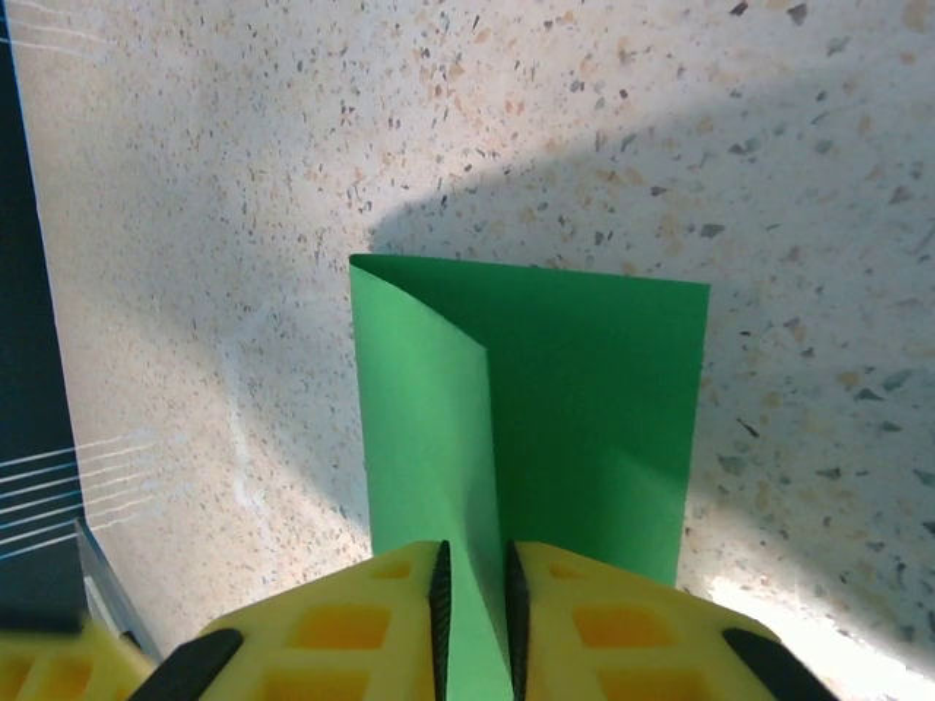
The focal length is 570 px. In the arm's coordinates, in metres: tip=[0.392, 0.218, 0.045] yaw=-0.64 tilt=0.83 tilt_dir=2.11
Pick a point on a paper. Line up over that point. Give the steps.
Paper: pixel (585, 408)
Going straight down, the gripper lands at: (584, 510)
Error right in the picture ≈ -0.001 m
Error up in the picture ≈ 0.021 m
Picture right, in the arm's axes = (cos(yaw), sin(yaw)) = (cos(-0.64), sin(-0.64)) = (0.802, -0.597)
Picture up, in the arm's axes = (-sin(yaw), cos(yaw)) = (0.597, 0.802)
Move = error right × picture right + error up × picture up = -0.001 × (0.802, -0.597) + 0.021 × (0.597, 0.802) = (0.012, 0.017) m
New position = tip + move = (0.392, 0.218) + (0.012, 0.017) = (0.404, 0.235) m
Length of the move = √(0.012² + 0.017²) = 0.021 m
Lined up to begin with (within 0.02 m)? 0.021 ≥ 0.02, so no
